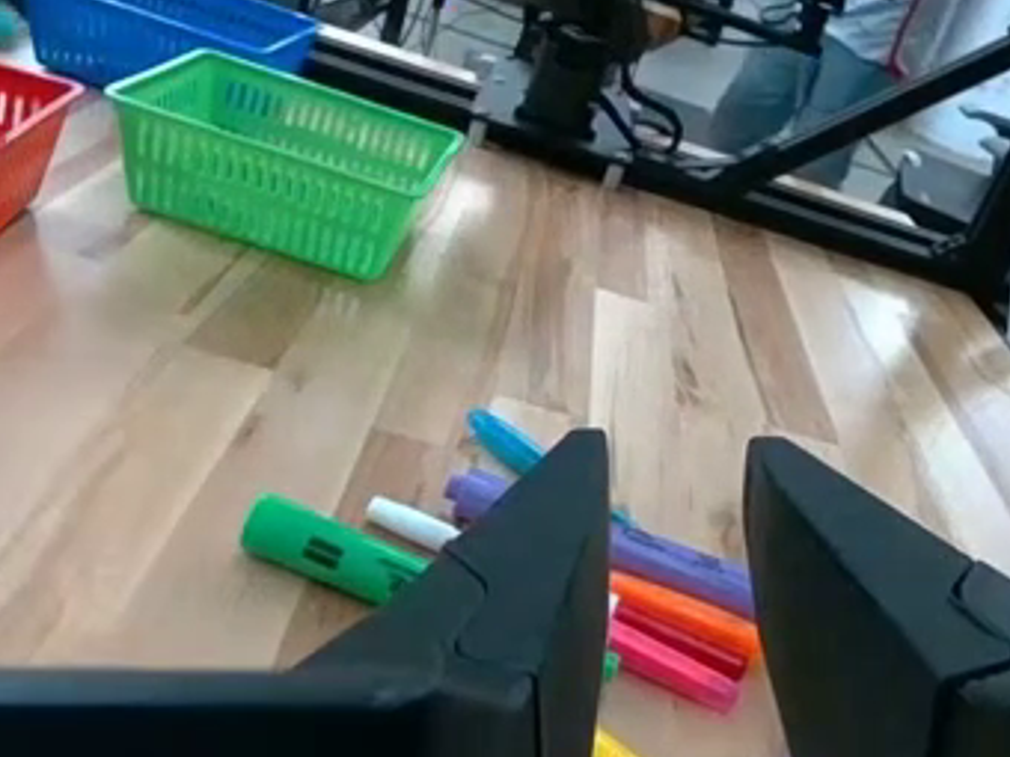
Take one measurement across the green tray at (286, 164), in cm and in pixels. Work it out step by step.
True size ≈ 14.4 cm
Edge pixels: (117, 110), (417, 207)
Size in the image = sqrt((417 - 117)^2 + (207 - 110)^2) = 315 px
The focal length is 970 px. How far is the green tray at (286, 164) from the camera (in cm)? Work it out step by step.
Depth = focal length * true size / size in the image = 970 * 14.4 / 315 = 44.3 cm
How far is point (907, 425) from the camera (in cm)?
54.6
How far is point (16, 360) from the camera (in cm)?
35.5
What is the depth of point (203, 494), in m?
0.328
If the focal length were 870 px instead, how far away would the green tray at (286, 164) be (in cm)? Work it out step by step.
Depth = focal length * true size / size in the image = 870 * 14.4 / 315 = 39.8 cm
